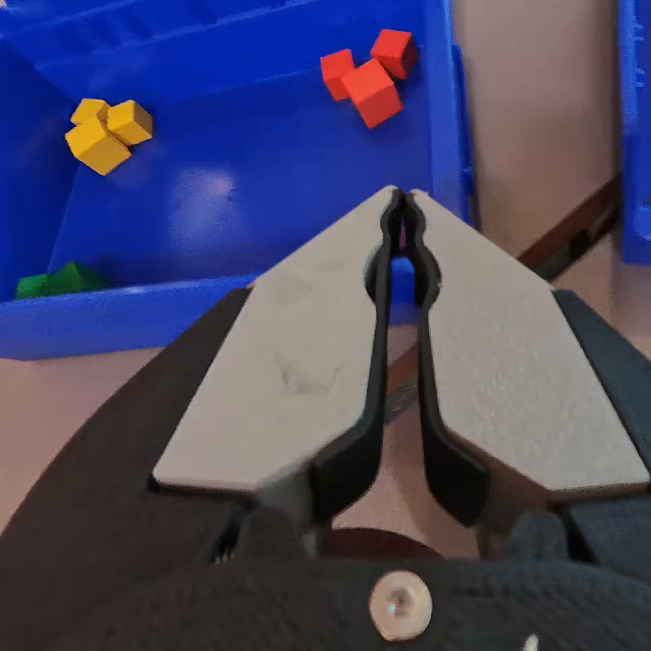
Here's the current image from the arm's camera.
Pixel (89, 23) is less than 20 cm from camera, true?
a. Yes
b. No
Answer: b
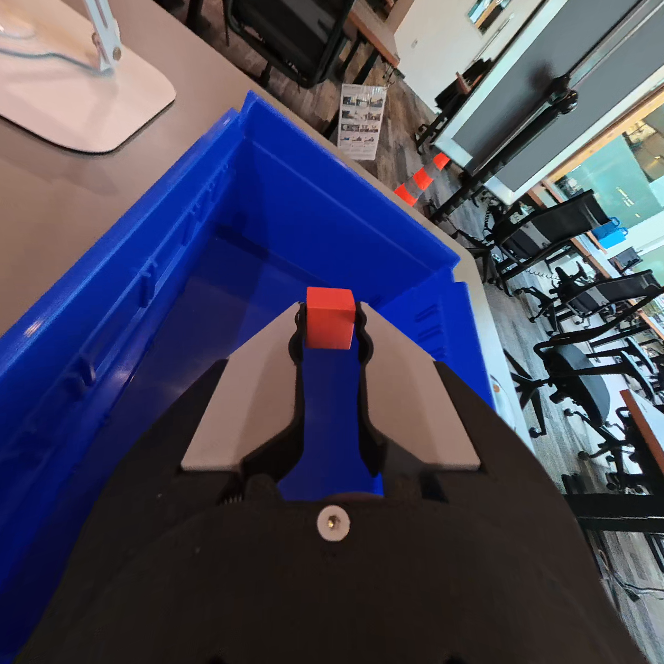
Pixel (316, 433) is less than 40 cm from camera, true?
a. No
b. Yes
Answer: b
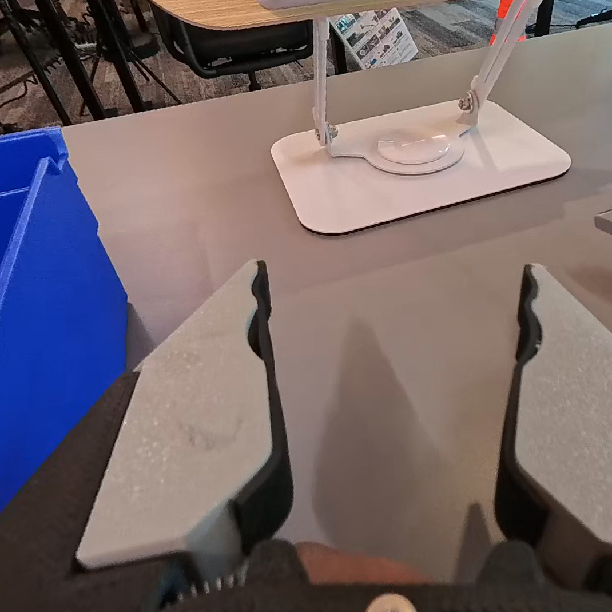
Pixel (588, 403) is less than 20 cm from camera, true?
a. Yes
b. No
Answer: a
